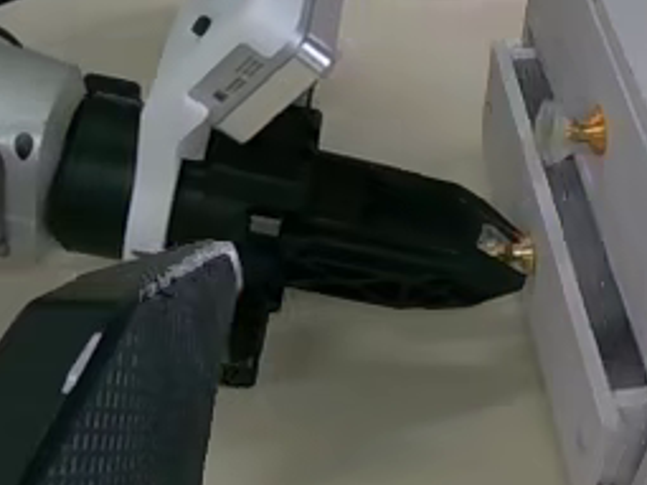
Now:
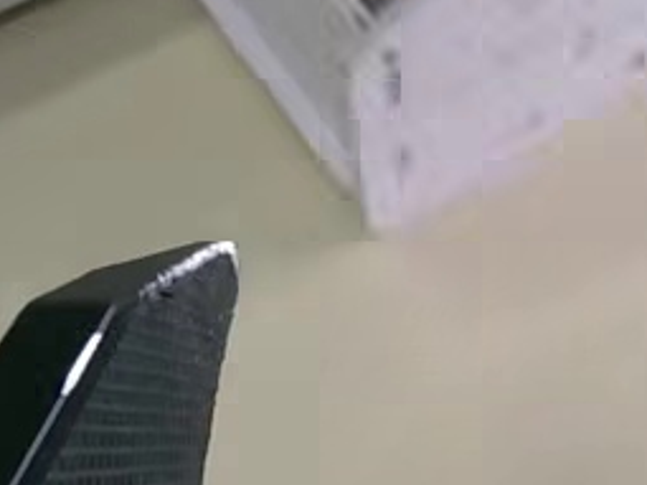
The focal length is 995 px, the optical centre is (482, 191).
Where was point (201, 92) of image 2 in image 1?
out of view
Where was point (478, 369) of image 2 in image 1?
out of view
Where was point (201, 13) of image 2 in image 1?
out of view
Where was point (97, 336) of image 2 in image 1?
on the gripper
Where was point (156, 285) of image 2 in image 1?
on the gripper
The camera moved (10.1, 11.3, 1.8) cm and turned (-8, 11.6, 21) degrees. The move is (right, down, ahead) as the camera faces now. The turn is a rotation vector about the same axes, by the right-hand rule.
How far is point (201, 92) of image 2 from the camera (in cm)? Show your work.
Match in image 1: out of view, so can't triangulate
Estimated depth ≈ 27.6 cm
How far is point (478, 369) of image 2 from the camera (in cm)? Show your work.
Match in image 1: out of view, so can't triangulate
Estimated depth ≈ 23.1 cm
